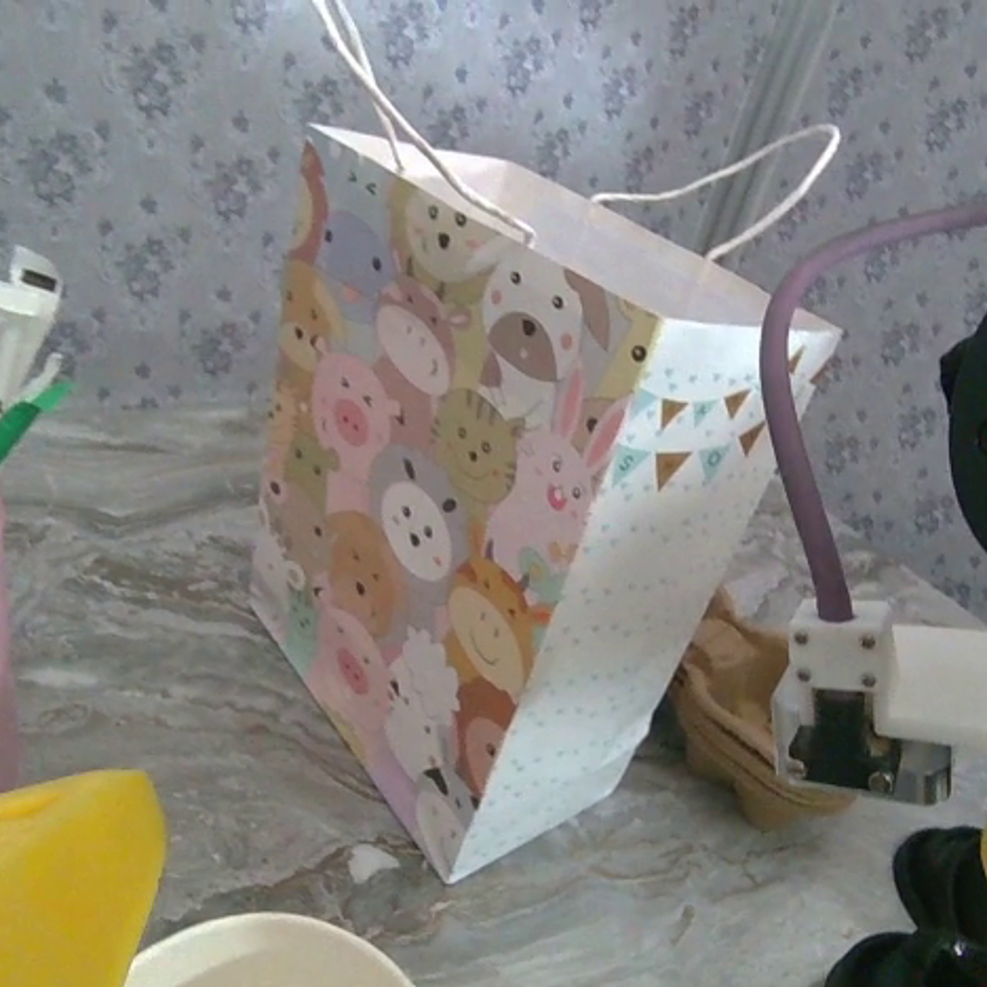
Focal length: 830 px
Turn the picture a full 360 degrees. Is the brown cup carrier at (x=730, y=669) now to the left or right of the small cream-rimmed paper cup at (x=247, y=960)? right
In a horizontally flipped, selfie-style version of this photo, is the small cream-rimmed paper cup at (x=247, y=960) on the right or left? right
